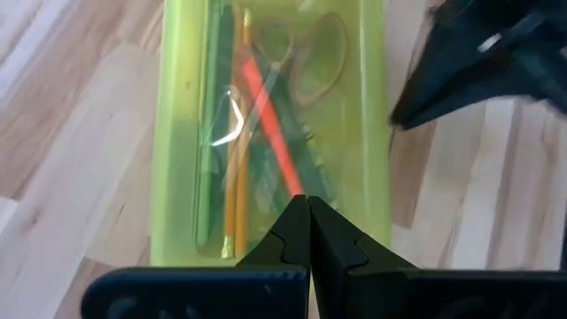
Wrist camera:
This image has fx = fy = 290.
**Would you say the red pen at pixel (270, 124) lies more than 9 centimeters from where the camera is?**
Yes

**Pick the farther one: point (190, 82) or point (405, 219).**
Point (405, 219)

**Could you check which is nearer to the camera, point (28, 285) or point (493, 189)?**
Point (28, 285)

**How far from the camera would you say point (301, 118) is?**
22.1 centimeters

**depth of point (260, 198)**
20.1 centimeters

